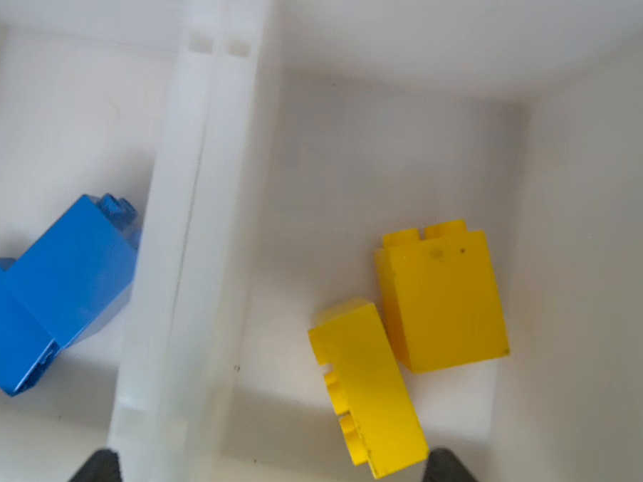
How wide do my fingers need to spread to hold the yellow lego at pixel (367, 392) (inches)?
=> about 0.9 in
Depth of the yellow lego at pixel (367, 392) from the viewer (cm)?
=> about 15.5 cm
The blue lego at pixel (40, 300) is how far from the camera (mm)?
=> about 162 mm
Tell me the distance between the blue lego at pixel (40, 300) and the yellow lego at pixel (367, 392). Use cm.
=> about 11.2 cm
